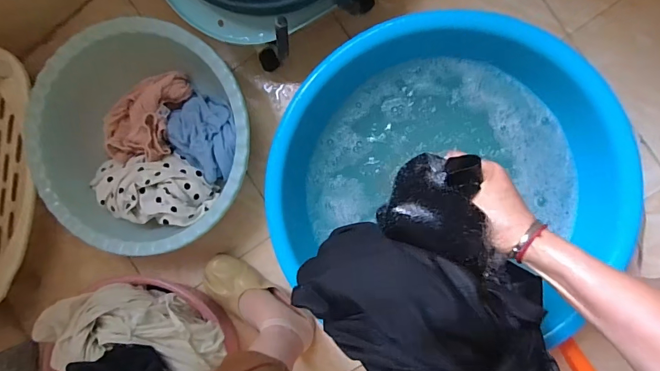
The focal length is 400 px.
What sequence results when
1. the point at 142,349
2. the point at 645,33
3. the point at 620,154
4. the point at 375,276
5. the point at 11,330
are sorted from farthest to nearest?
the point at 11,330, the point at 645,33, the point at 142,349, the point at 620,154, the point at 375,276

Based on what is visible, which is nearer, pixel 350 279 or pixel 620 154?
pixel 350 279

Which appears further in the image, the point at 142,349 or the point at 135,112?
the point at 135,112

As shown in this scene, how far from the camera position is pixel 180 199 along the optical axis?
688 mm

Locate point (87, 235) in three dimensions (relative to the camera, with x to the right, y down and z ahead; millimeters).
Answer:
(-414, 86, 681)

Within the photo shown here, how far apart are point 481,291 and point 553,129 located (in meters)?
0.388

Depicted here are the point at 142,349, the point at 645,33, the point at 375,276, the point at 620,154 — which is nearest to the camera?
the point at 375,276

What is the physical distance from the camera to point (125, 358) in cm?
57.7

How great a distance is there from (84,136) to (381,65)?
0.546 metres

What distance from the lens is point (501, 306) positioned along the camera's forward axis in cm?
34.2

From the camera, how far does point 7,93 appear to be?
28.37 inches

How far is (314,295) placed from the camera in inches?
14.17

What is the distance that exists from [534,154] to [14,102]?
0.896 m

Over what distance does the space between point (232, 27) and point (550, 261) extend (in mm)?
537

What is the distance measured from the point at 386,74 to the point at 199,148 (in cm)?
33.7

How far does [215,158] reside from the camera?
0.700 meters

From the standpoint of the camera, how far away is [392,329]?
332 mm

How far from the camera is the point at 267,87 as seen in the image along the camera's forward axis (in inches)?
30.08

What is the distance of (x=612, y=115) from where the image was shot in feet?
1.709

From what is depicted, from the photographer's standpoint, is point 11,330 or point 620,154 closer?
point 620,154

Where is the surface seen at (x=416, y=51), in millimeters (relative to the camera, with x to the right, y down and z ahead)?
(135, -207, 629)

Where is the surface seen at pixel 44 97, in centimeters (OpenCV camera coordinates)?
(-47.8, -14.7, 67.5)

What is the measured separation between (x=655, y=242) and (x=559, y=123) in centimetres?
27.6
